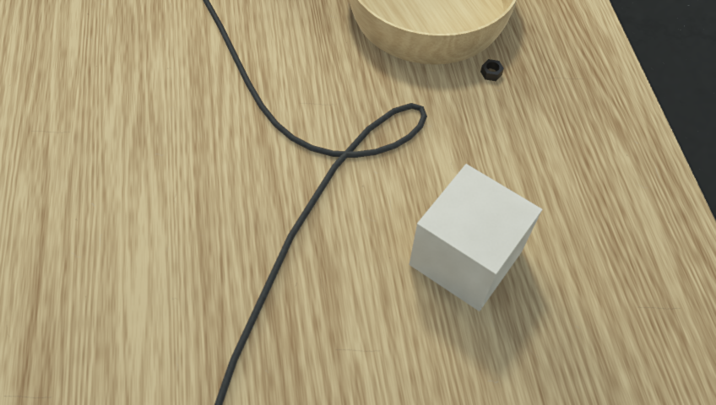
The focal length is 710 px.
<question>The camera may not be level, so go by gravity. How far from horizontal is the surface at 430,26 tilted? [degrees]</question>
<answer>0°.</answer>
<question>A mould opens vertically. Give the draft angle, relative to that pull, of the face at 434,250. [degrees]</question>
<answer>0°.</answer>
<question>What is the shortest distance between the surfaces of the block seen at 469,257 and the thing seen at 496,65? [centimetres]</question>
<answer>10.5 centimeters.</answer>
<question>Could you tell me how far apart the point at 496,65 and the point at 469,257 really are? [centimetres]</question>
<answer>17.6 centimeters.</answer>
